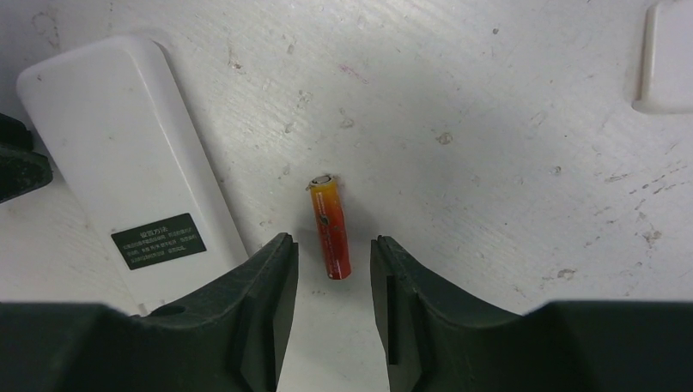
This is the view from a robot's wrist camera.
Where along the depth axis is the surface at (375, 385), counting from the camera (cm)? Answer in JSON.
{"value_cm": 18.6}
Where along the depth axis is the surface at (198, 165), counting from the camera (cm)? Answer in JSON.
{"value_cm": 13.7}
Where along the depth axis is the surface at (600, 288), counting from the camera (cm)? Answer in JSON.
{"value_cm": 15.6}
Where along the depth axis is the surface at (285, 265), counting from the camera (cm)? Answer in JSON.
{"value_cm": 12.4}
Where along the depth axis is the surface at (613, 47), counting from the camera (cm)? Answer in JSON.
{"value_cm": 12.3}
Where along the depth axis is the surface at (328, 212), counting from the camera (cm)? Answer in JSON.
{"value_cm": 14.5}
